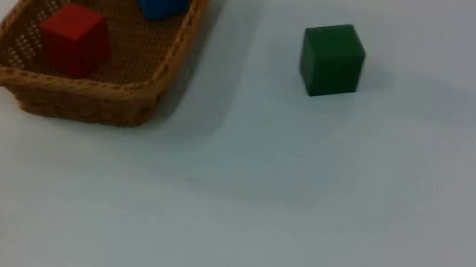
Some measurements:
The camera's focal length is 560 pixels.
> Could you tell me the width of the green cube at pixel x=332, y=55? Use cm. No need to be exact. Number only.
7
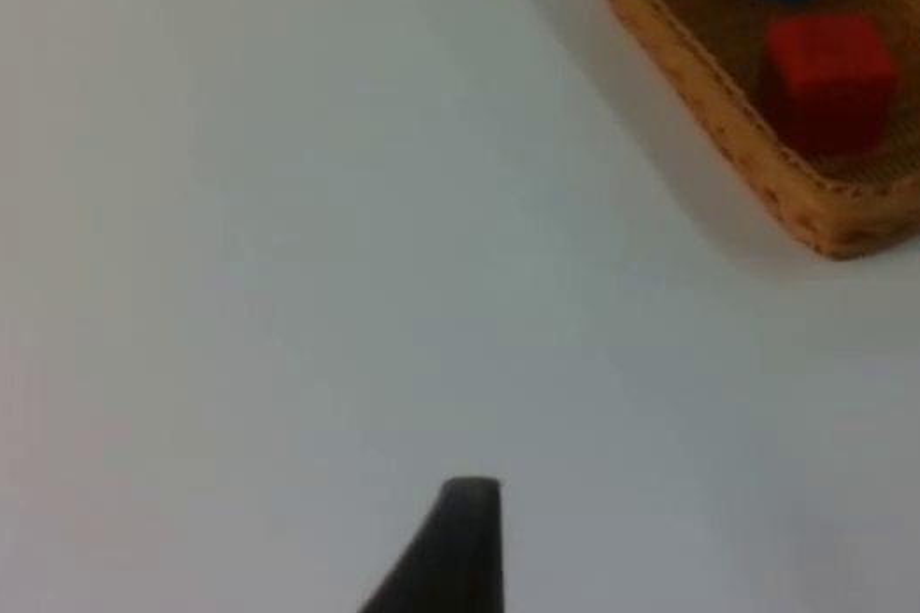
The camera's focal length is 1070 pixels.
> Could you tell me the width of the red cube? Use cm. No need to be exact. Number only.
6
